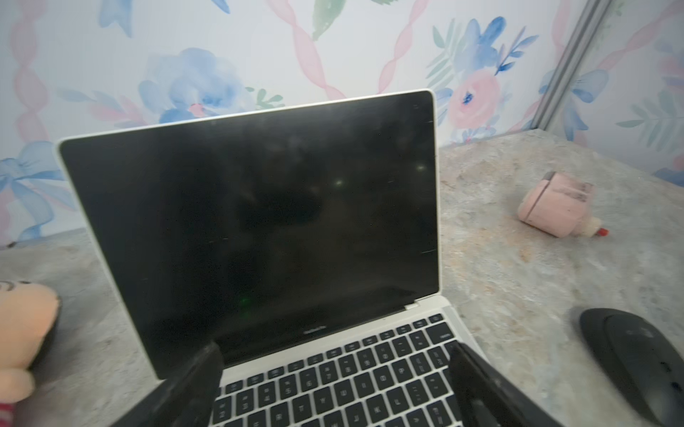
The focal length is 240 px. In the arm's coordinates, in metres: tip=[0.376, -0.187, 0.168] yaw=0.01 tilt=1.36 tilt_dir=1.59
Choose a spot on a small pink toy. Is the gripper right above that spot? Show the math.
Small pink toy: at (554, 209)
Going straight down, the gripper lands: below the picture
Gap right in the picture ≈ 0.290 m
Gap up in the picture ≈ 0.215 m
Picture right, in the arm's axes = (cos(yaw), sin(yaw)) = (cos(0.01), sin(0.01)) = (1.000, 0.010)
Picture up, in the arm's axes = (-sin(yaw), cos(yaw)) = (-0.010, 1.000)
Move = gap right × picture right + gap up × picture up = 0.290 × (1.000, 0.010) + 0.215 × (-0.010, 1.000) = (0.288, 0.218) m
Goal = tip + move = (0.376, -0.187) + (0.288, 0.218) = (0.664, 0.031) m
Length of the move = √(0.288² + 0.218²) = 0.361 m
Lined up (within 0.02 m)? 0.361 ≥ 0.02, so no
